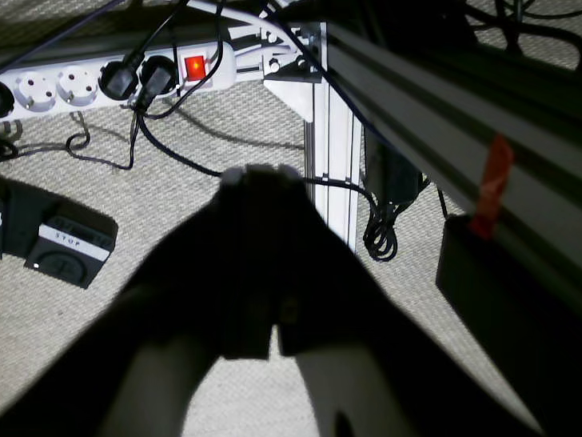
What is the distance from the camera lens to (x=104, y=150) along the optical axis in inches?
21.28

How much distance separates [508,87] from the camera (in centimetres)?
21.4

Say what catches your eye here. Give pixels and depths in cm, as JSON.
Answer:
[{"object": "white power strip", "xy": [86, 81], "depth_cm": 43.3}, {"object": "aluminium frame leg", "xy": [329, 150], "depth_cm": 55.6}]

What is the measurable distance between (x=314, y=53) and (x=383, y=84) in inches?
5.81

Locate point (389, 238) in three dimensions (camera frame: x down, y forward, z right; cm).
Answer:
(3.0, 66.0, 14.4)

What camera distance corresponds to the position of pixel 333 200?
59.9cm

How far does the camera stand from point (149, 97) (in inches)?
17.52

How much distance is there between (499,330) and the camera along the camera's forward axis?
20.3cm

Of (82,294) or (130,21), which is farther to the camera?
(82,294)

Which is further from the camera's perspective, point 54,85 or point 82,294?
point 82,294

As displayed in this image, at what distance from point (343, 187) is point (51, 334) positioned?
0.532 m

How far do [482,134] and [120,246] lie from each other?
54.3 cm

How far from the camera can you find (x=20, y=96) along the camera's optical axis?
0.432 meters

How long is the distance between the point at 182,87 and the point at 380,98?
0.234 meters

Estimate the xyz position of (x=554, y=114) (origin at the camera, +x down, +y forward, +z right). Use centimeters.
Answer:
(-4.2, 18.4, 10.6)

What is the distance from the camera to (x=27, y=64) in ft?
1.379

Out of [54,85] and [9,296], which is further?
[9,296]

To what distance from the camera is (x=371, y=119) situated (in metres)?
0.339
